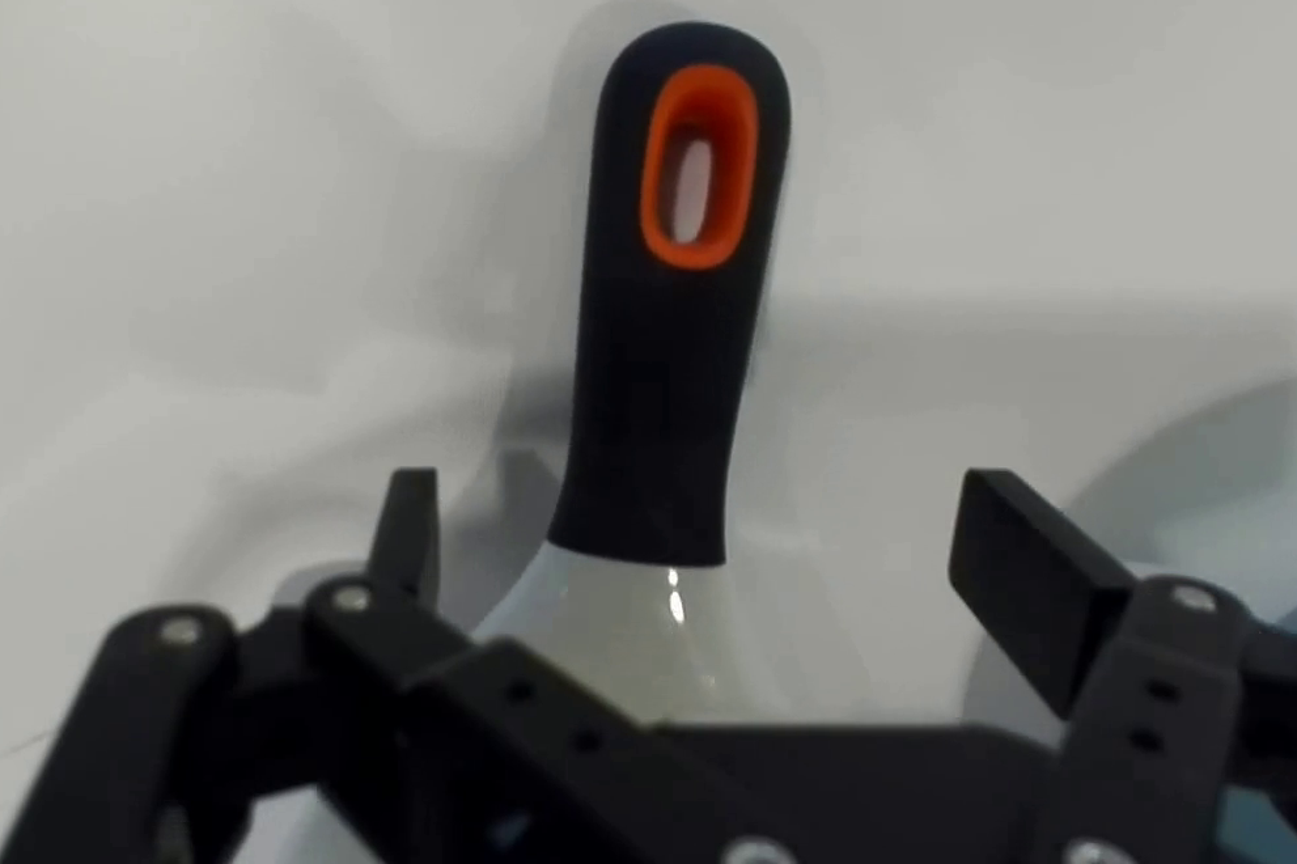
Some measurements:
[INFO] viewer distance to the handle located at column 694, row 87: 17.8 cm
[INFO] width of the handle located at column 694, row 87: 3.4 cm
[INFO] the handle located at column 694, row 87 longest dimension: 10.5 cm
